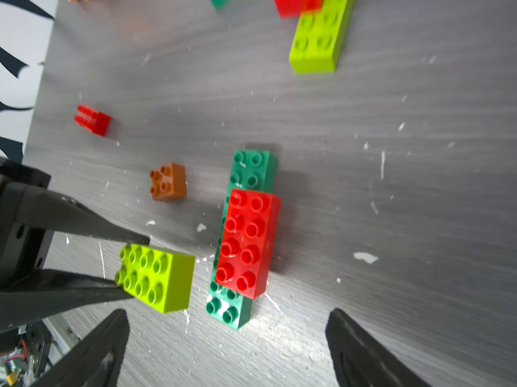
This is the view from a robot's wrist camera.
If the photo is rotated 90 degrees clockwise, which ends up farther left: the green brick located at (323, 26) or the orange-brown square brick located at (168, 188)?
The orange-brown square brick

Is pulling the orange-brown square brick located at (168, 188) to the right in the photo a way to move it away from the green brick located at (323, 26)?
No

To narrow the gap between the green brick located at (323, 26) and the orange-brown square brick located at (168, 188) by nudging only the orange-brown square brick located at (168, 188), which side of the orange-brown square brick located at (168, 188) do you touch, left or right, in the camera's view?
Left

